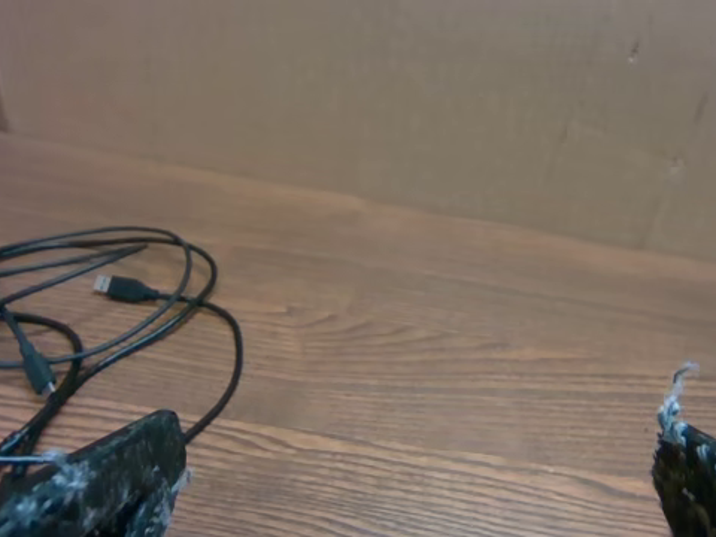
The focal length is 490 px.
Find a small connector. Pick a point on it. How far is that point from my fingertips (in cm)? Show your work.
Where the fingertips would meet: at (421, 441), depth ≈ 9.5 cm
Small connector: at (124, 290), depth ≈ 36.4 cm
Forward = object depth - fingertip depth = 36.4 - 9.5 = 26.9 cm
Right of the fingertips ≈ -22.8 cm
Down from the fingertips ≈ -1.9 cm
Total distance = √(forward² + right² + down²) = √(26.9² + (-22.8)² + (-1.9)²) = 35.3 cm
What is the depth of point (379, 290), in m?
0.445
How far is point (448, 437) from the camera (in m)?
0.311
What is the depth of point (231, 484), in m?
0.258
